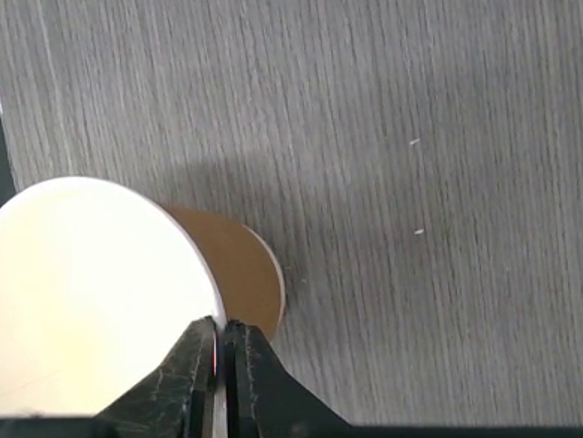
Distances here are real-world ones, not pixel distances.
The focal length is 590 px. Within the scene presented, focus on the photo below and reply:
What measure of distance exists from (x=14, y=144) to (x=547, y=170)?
22.1cm

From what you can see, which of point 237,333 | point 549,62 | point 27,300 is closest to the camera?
point 237,333

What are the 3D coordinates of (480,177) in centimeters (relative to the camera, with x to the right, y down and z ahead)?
(7.1, -1.5, 23.1)

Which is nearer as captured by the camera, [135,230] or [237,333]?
[237,333]

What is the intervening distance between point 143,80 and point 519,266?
168 mm

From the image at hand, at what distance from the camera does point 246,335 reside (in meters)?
0.132

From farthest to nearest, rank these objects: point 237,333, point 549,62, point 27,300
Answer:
point 549,62, point 27,300, point 237,333

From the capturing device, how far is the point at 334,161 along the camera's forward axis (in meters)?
0.238

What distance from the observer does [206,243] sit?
0.168 meters

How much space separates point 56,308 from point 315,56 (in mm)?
136

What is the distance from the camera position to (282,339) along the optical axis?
246mm

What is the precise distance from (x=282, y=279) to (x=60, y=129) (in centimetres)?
11.7

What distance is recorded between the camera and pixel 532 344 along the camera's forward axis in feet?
0.766

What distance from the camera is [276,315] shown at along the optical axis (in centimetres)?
23.0

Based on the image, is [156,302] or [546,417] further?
[546,417]

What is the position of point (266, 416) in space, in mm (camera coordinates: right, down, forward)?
(-4, 29, 85)

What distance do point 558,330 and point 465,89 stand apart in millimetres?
99

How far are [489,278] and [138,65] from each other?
165mm

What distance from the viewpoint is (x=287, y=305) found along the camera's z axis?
9.63 inches

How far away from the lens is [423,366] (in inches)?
9.44

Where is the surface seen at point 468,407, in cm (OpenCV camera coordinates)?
(7.1, 7.6, 23.8)

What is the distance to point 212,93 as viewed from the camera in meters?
0.242

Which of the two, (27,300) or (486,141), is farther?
(486,141)
